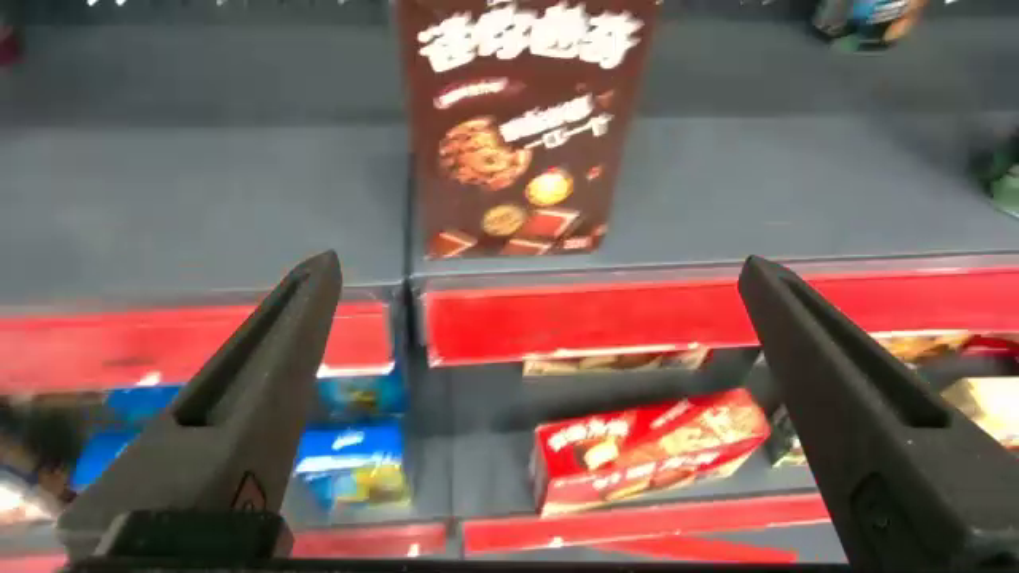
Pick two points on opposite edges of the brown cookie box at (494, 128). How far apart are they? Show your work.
Real size ≈ 8.7 cm
Endpoints: (413, 128), (624, 128)
Size in the image = 624 − 413 = 211 px
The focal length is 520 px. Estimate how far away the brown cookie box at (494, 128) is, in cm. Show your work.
Depth = focal length × real size ÷ size in the image = 520 × 8.7 ÷ 211 = 21.4 cm
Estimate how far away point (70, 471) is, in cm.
55.8
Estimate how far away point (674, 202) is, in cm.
30.0
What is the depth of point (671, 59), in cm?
40.0
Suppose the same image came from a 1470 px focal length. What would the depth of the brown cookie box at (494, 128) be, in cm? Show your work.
Depth = focal length × real size ÷ size in the image = 1470 × 8.7 ÷ 211 = 60.6 cm
